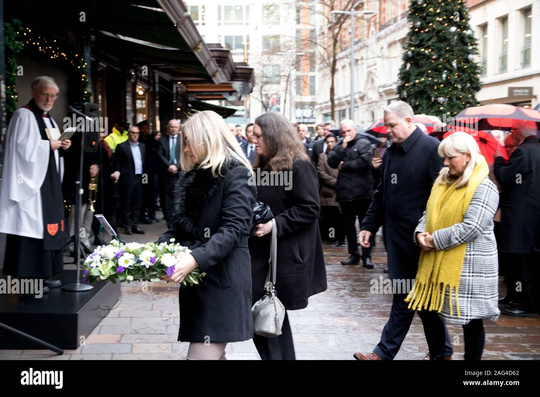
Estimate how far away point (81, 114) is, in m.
6.67
